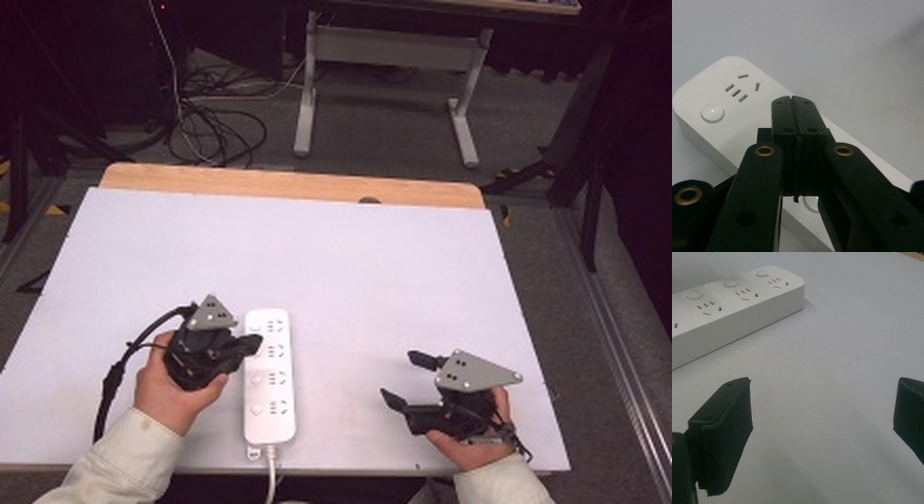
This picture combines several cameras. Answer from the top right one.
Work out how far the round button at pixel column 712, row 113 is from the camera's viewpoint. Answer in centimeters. 14.9 cm
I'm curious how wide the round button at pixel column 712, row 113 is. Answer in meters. 0.015 m
